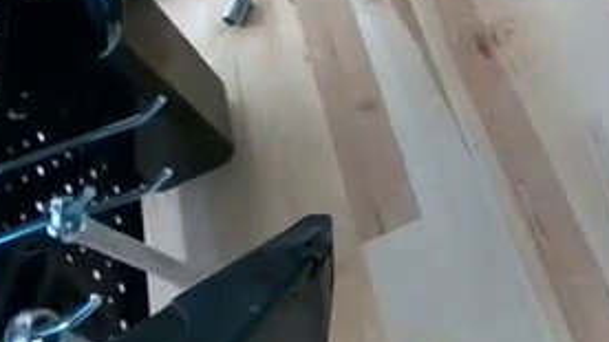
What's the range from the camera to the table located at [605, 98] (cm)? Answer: About 42.5cm.
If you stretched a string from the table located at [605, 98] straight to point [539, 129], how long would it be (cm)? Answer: About 4.6cm.
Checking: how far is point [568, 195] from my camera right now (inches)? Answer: It's roughly 16.1in from the lens.
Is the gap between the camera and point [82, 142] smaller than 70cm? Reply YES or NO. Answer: YES
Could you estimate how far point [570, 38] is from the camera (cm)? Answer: Maybe 45.5cm.
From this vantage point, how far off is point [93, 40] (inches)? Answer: 16.9in.
